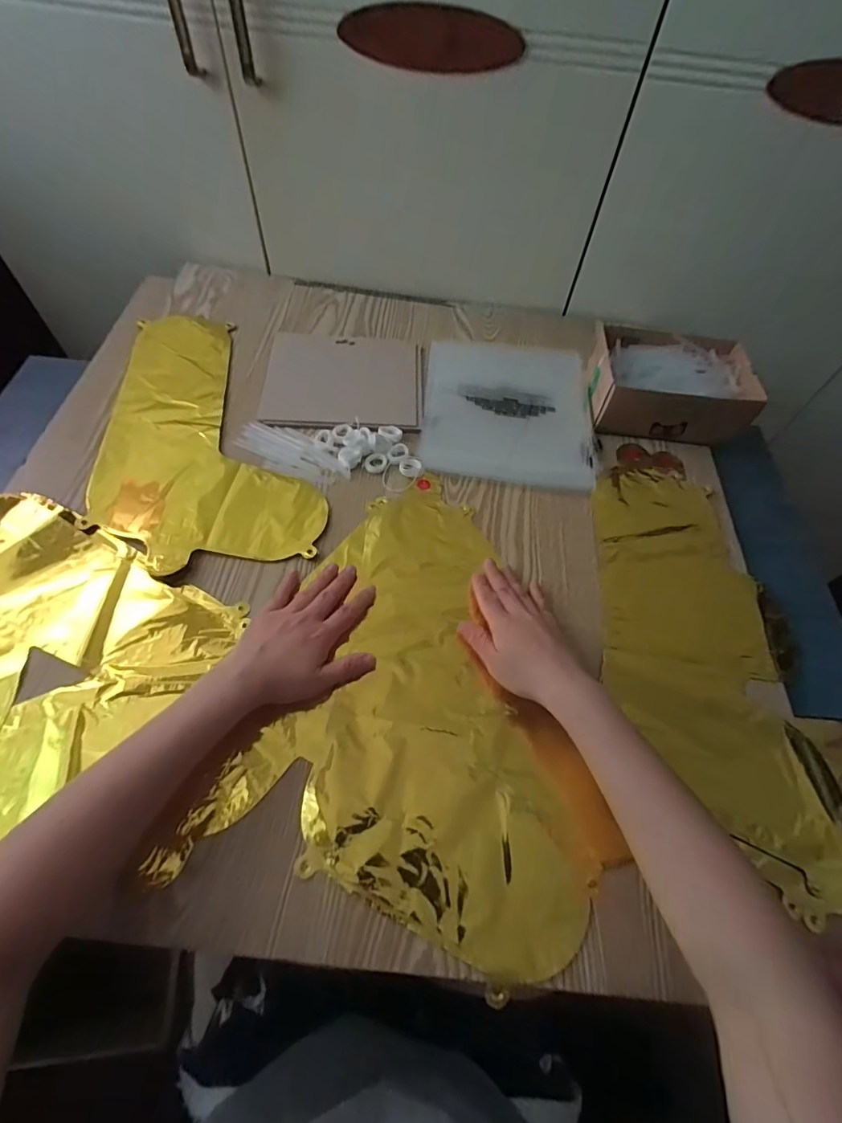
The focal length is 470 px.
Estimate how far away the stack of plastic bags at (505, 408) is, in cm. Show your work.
Edges: (421, 423), (591, 423)
Physical size ≈ 21.9 cm
Size in the image = 591 - 421 = 170 px
Distance from the camera = focal length × physical size / size in the image = 470 × 21.9 / 170 = 60.5 cm
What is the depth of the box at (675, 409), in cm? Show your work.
Edges: (591, 376), (767, 399)
Physical size ≈ 22.6 cm
Size in the image = √((767 - 591)² + (399 - 376)²) = 177 px
Distance from the camera = focal length × physical size / size in the image = 470 × 22.6 / 177 = 60.0 cm
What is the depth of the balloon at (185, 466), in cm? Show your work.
Edges: (176, 315), (176, 573)
Physical size ≈ 30.4 cm
Size in the image = 573 - 315 = 258 px
Distance from the camera = focal length × physical size / size in the image = 470 × 30.4 / 258 = 55.4 cm
